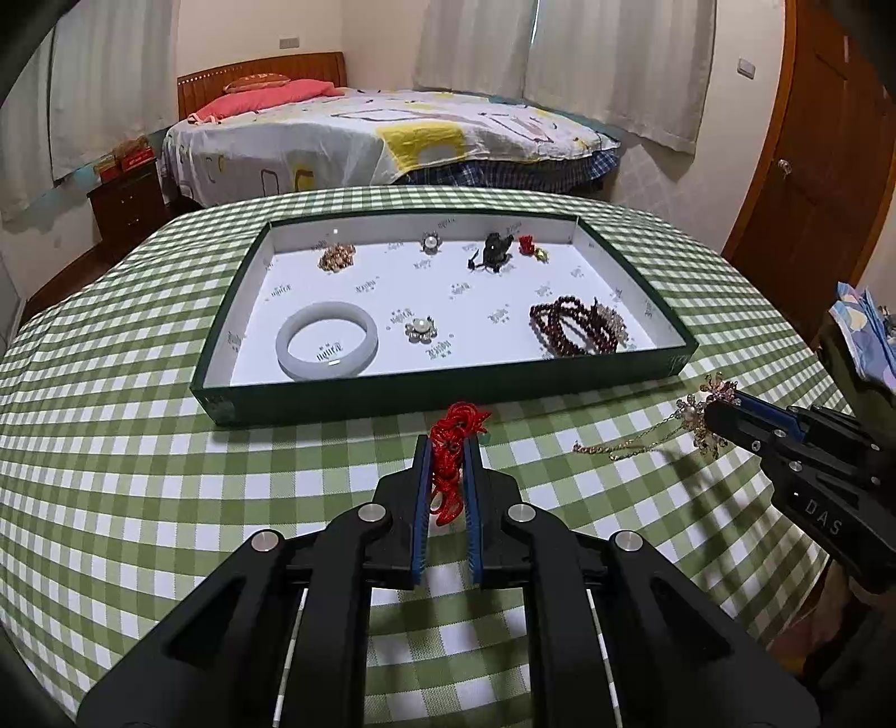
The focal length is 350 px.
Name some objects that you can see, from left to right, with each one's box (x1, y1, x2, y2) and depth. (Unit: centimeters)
- bed: [163, 53, 619, 207], 49.8 cm
- red pillow: [188, 79, 344, 123], 122.4 cm
- green and white tray: [192, 208, 697, 426], 24.3 cm
- white jade bangle: [276, 301, 378, 380], 20.7 cm
- black hair clip: [468, 232, 514, 273], 30.6 cm
- dark red bead bracelet: [530, 296, 618, 357], 26.2 cm

